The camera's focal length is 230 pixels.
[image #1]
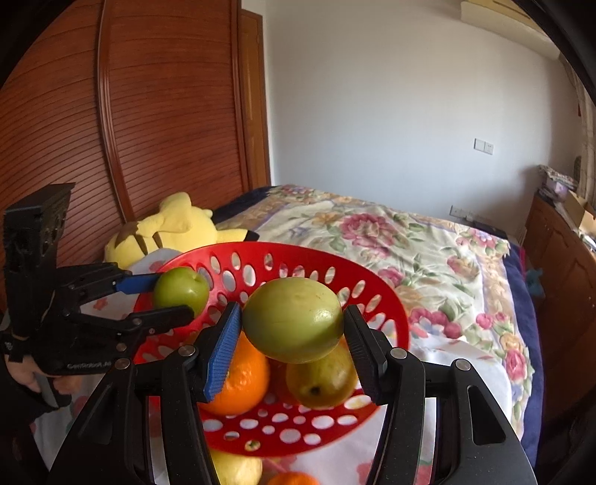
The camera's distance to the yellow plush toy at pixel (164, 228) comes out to 623 mm.
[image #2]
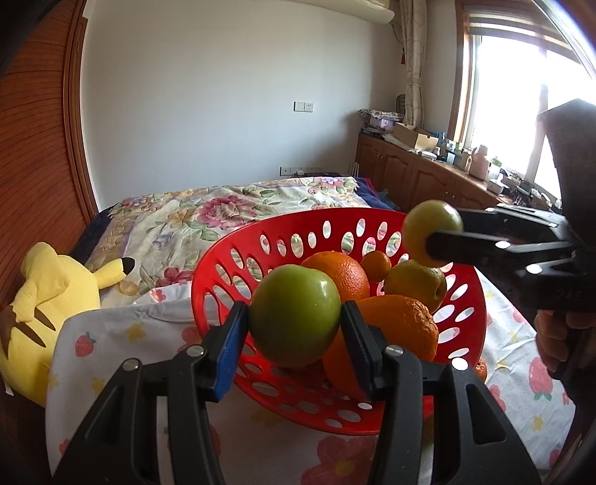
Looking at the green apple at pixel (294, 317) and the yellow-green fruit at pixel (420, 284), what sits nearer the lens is the green apple.
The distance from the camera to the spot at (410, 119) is 1565 mm.
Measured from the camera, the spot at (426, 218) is 130 mm away.
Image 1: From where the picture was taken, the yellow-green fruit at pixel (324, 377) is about 137 mm away.
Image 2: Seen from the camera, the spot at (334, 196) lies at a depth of 1173 mm.
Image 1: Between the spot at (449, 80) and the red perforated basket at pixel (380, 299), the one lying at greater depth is the spot at (449, 80).
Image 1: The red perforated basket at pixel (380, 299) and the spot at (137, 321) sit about 205 mm from each other.
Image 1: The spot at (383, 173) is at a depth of 1740 mm.
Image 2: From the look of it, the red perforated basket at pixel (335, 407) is 123 mm from the camera.
